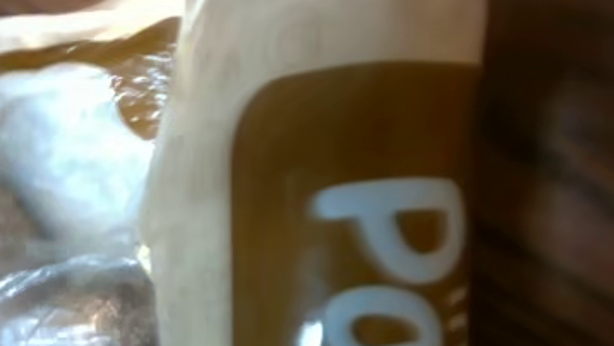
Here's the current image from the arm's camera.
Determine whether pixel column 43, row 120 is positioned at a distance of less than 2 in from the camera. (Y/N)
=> N
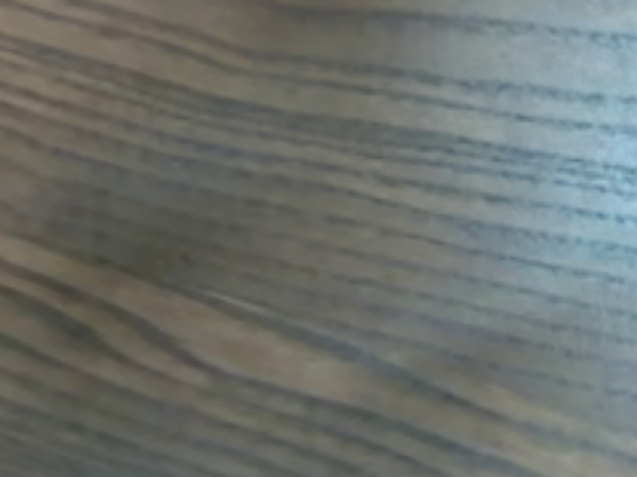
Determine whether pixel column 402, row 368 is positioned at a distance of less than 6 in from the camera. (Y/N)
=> N
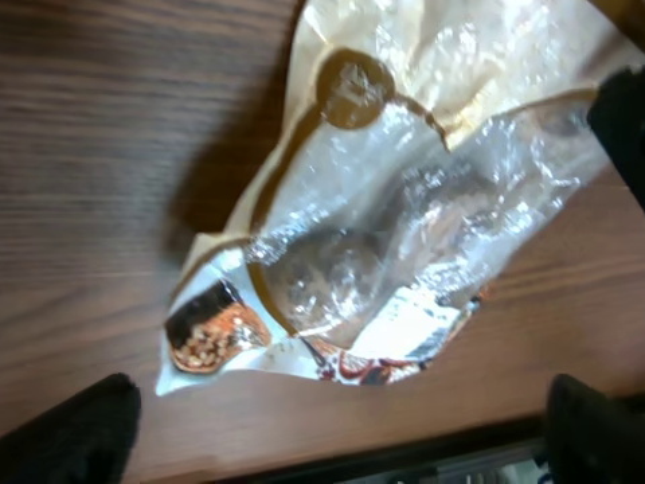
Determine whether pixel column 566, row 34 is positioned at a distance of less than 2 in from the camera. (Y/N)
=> N
